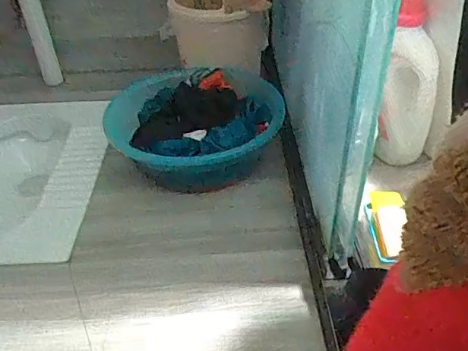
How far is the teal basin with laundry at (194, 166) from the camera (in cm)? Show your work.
Edge pixels: (103, 122), (283, 122)
Actual size ~ 36.9 cm
Size in the image = 283 - 103 = 180 px
Focal length ~ 450 px
Depth = focal length * actual size / size in the image = 450 * 36.9 / 180 = 92.2 cm
